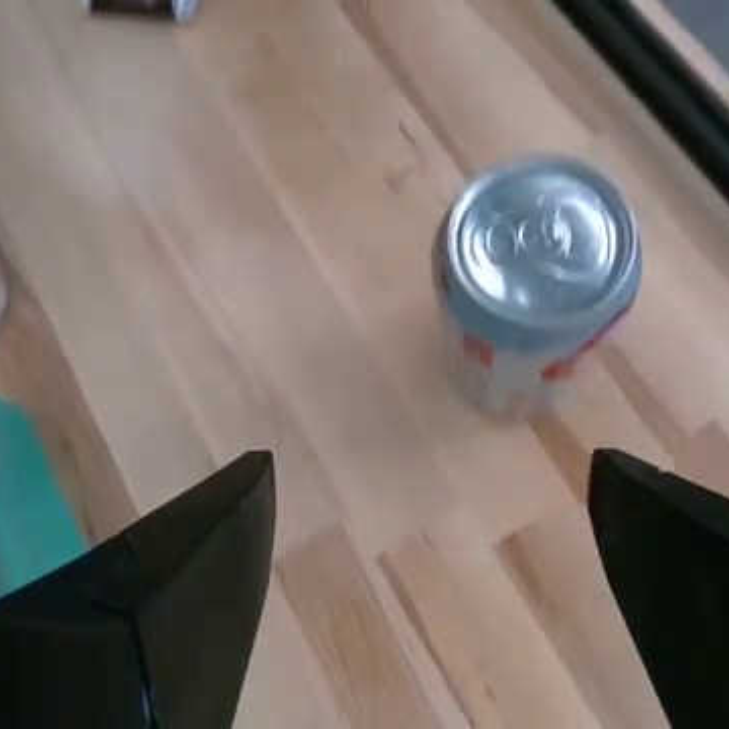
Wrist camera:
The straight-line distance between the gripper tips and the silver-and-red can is 96 mm.
